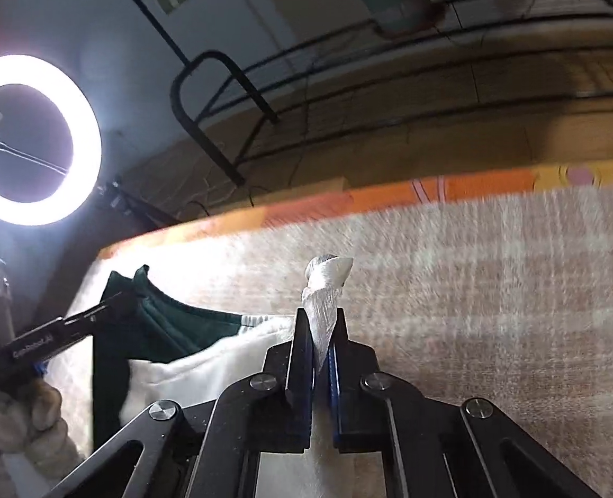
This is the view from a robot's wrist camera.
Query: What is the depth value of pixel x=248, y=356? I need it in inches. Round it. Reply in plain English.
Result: The distance from the camera to pixel x=248, y=356 is 6 in.
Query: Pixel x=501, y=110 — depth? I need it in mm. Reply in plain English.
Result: Measured from the camera, pixel x=501, y=110 is 597 mm away.
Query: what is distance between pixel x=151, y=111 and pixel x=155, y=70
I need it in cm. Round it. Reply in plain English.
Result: The distance of pixel x=151, y=111 from pixel x=155, y=70 is about 30 cm.
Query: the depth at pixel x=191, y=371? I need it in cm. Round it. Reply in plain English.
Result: The depth of pixel x=191, y=371 is 18 cm.
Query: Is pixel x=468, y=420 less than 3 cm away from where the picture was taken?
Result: No.
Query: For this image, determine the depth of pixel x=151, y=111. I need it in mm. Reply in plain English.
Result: In camera coordinates, pixel x=151, y=111 has a depth of 1545 mm.
